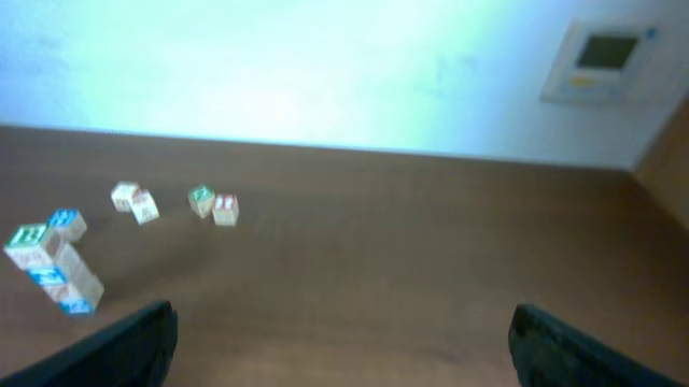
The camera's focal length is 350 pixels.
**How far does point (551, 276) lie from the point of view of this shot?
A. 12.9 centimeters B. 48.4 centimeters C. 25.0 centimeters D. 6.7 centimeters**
B

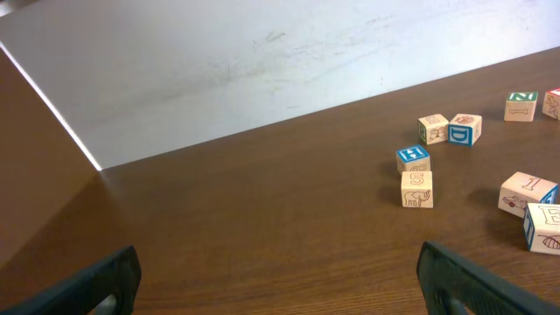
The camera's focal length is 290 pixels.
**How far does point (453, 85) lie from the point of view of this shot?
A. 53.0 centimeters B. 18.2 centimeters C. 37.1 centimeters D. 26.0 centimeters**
A

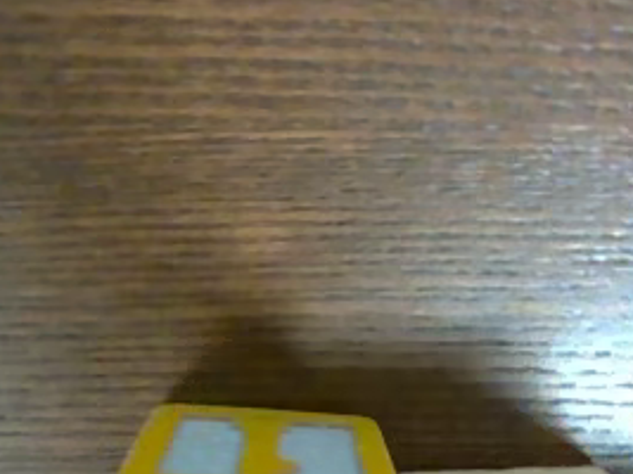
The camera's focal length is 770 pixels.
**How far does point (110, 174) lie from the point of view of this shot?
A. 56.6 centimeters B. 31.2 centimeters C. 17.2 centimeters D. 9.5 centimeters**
D

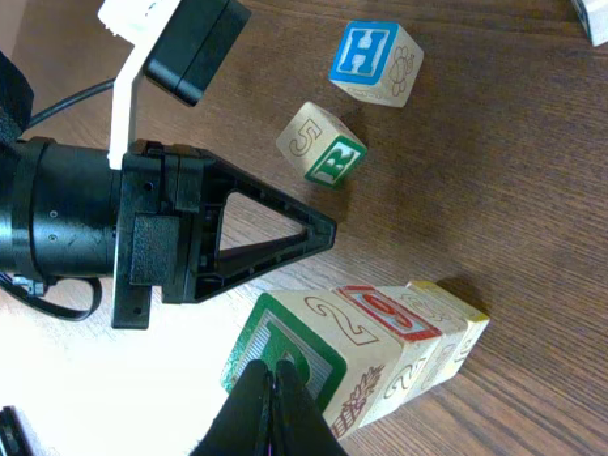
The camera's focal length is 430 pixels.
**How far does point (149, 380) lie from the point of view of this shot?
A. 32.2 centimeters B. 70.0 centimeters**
A

